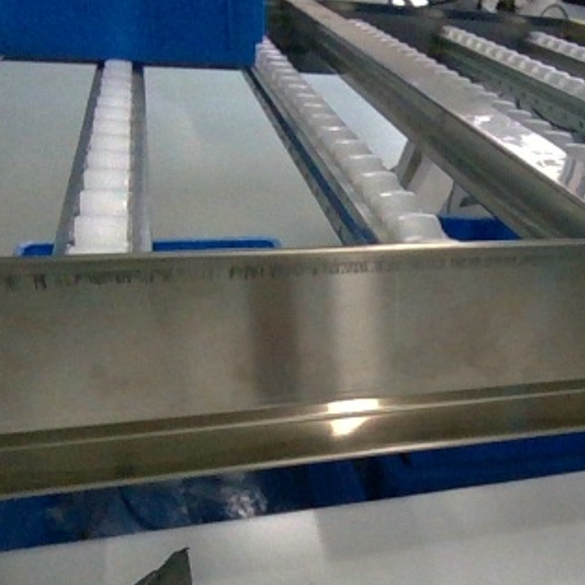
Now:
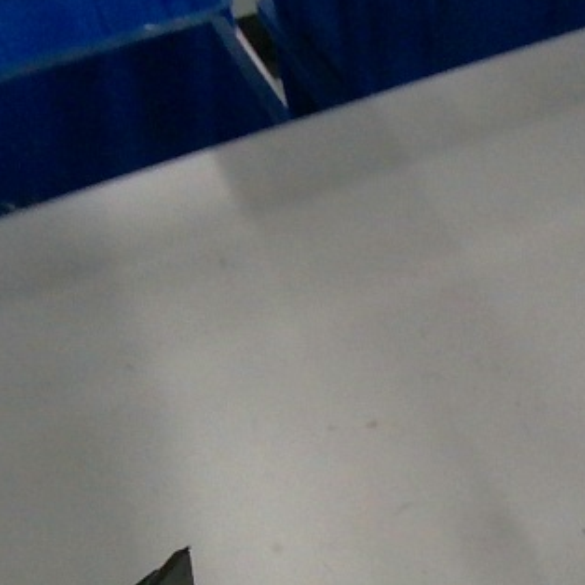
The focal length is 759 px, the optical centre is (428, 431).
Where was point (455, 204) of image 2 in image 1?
[445, 577]
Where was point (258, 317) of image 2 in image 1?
out of view
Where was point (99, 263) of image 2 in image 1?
[240, 569]
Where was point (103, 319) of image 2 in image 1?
out of view
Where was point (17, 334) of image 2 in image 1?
out of view
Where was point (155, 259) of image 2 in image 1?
[272, 574]
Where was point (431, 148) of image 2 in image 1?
[438, 537]
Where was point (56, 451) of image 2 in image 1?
out of view
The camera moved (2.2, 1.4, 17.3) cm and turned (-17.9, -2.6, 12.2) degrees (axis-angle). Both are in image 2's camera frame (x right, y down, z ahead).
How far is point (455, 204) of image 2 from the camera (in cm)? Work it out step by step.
Same point in image 1: (445, 577)
Lens distortion: small
With the camera's turn undone = (445, 577) rotated by (17.9, 2.6, -12.2) degrees = (484, 329)
Parallax in y = 329 - 204 = 125 px
Pixels from centre = 329 - 431 = -102 px
Depth = (focal length * move down - pixels from centre * move ahead) / parallax = (759 * 1.4 - (-102) * 17.3) / 125 = (1062.6 - (-1764.6)) / 125 = 2827.2 / 125 = 22.6 cm
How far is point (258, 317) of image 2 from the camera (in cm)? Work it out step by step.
Same point in image 1: out of view, so can't triangulate
Estimated depth ~ 20.3 cm
